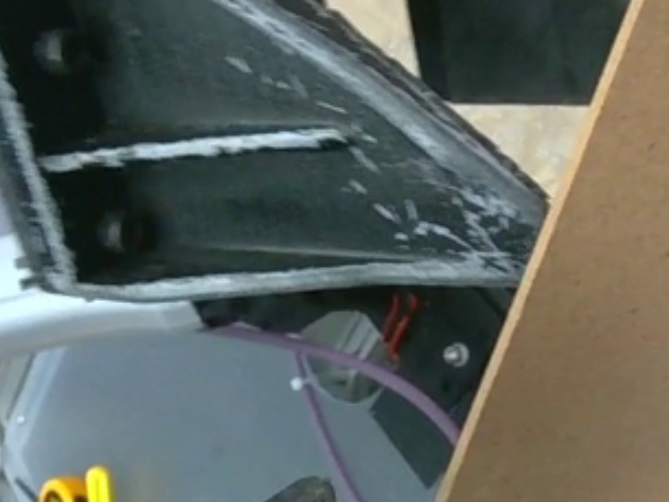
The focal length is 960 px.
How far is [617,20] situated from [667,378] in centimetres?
9.9

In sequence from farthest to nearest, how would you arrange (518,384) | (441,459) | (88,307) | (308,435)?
1. (308,435)
2. (441,459)
3. (88,307)
4. (518,384)

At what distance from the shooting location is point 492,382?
138mm

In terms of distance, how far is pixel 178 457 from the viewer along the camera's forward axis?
2.474 ft

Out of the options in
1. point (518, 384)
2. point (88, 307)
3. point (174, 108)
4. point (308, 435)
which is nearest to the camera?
point (518, 384)

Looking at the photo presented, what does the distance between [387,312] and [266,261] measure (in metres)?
0.419

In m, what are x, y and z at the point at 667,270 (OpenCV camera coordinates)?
(0.051, 0.003, 0.140)

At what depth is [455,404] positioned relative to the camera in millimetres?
535

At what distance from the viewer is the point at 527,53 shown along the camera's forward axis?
23.0 centimetres

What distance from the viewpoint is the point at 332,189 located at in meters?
0.152

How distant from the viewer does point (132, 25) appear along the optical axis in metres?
0.157

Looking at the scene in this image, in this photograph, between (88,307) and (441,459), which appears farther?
(441,459)

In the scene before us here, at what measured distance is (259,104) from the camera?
15.2 cm

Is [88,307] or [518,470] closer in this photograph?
[518,470]

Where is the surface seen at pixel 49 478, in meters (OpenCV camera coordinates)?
(-0.252, 0.208, 0.911)

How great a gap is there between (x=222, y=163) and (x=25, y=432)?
33.57 inches

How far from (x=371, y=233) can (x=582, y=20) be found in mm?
99

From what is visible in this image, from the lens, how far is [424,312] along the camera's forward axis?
1.826 feet

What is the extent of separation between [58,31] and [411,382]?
423mm

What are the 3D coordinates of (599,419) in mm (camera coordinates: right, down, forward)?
(43, 27, 149)

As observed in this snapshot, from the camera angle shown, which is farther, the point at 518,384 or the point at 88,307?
the point at 88,307

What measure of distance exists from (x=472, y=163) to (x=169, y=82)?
5.1 centimetres

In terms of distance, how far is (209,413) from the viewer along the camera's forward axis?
28.52 inches
